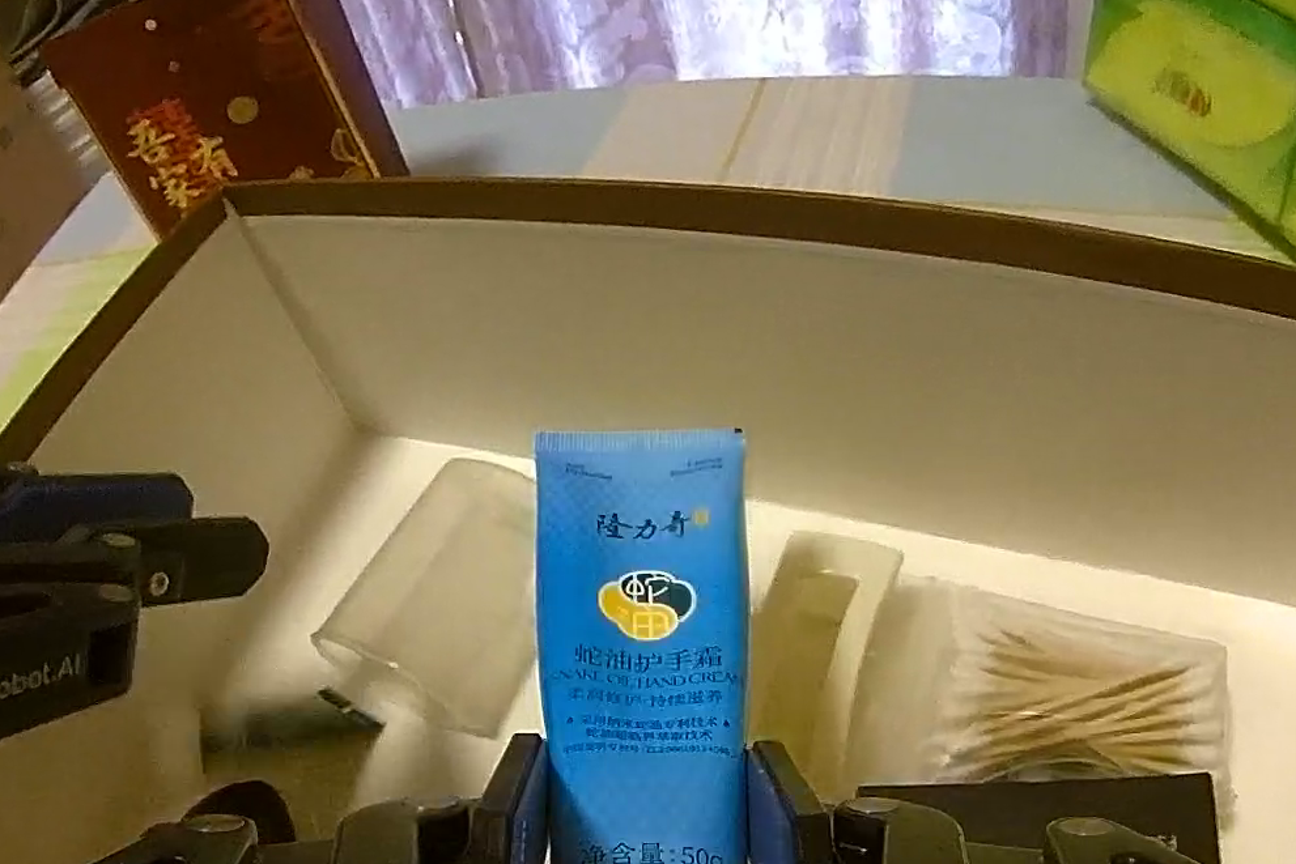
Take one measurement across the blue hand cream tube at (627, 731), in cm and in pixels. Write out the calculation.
Actual span: about 2.7 cm
Endpoints: (546, 732), (743, 730)
Span in the image = sqrt((743 - 546)^2 + (732 - 730)^2) = 197 px
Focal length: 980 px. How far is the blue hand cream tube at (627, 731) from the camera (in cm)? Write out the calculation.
Depth = focal length * actual span / span in the image = 980 * 2.7 / 197 = 13.4 cm
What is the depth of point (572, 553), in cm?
14.7
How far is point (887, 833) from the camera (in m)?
0.090
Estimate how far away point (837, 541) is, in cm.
27.3
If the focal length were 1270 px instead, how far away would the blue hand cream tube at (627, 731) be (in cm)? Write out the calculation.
Depth = focal length * actual span / span in the image = 1270 * 2.7 / 197 = 17.4 cm
